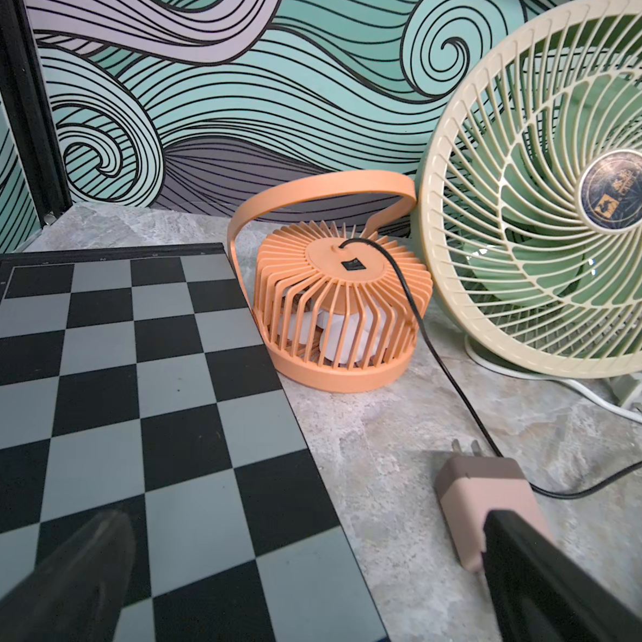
What's the spacing between the jaw tips and the small orange fan at pixel (x=335, y=321)? [millimeters] Return JSON.
Answer: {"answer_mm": 140}
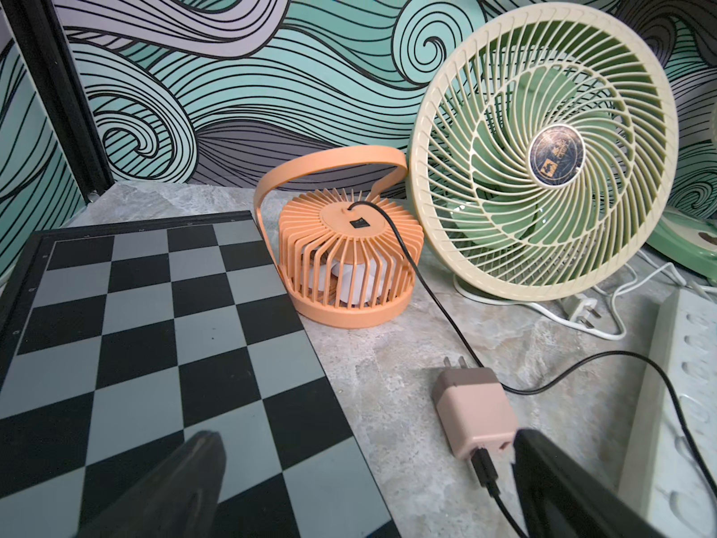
What's the spacing between the jaw tips and the small orange fan at pixel (x=347, y=275)? [millimeters] Return JSON.
Answer: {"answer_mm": 142}
